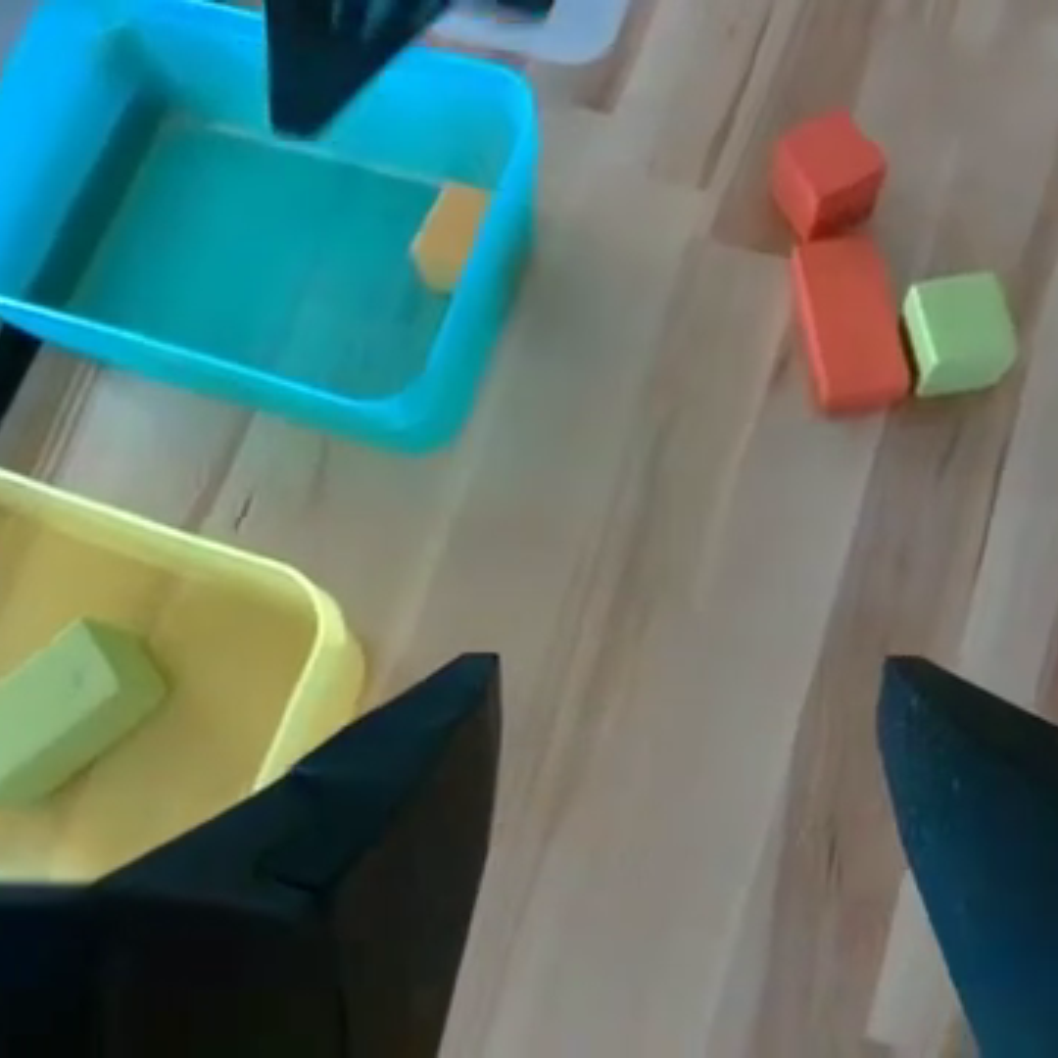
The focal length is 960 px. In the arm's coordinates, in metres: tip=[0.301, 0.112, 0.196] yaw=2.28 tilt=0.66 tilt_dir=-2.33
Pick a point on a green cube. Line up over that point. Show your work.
Green cube: at (962, 333)
Going straight down, the gripper lands at: (706, 790)
Offset right in the picture ≈ 0.088 m
Offset up in the picture ≈ 0.144 m
Picture right, in the arm's axes = (cos(yaw), sin(yaw)) = (cos(2.28), sin(2.28)) = (-0.651, 0.759)
Picture up, in the arm's axes = (-sin(yaw), cos(yaw)) = (-0.759, -0.651)
Move = offset right × picture right + offset up × picture up = 0.088 × (-0.651, 0.759) + 0.144 × (-0.759, -0.651) = (-0.167, -0.027) m
Target = tip + move = (0.301, 0.112) + (-0.167, -0.027) = (0.134, 0.085) m
Length of the move = √((-0.167)² + (-0.027)²) = 0.169 m
Already lined up (within 0.02 m)? 0.169 ≥ 0.02, so no
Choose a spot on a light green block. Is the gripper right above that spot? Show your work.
Light green block: at (45, 709)
Going straight down, the gripper lands at: (706, 790)
Offset right in the picture ≈ -0.207 m
Offset up in the picture ≈ 0.022 m
Picture right, in the arm's axes = (cos(yaw), sin(yaw)) = (cos(2.28), sin(2.28)) = (-0.651, 0.759)
Picture up, in the arm's axes = (-sin(yaw), cos(yaw)) = (-0.759, -0.651)
Move = offset right × picture right + offset up × picture up = -0.207 × (-0.651, 0.759) + 0.022 × (-0.759, -0.651) = (0.118, -0.171) m
Target = tip + move = (0.301, 0.112) + (0.118, -0.171) = (0.419, -0.059) m
Length of the move = √(0.118² + (-0.171)²) = 0.208 m
Lined up (within 0.02 m)? 0.208 ≥ 0.02, so no
